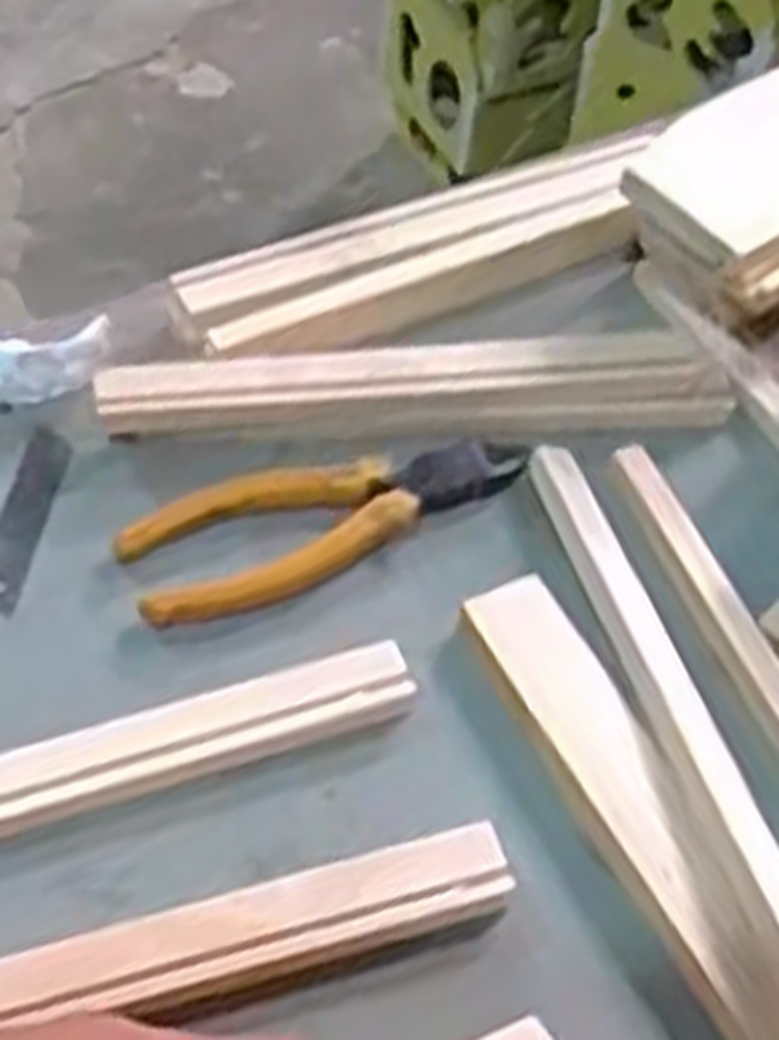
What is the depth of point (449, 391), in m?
0.59
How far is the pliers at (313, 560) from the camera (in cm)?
57.3
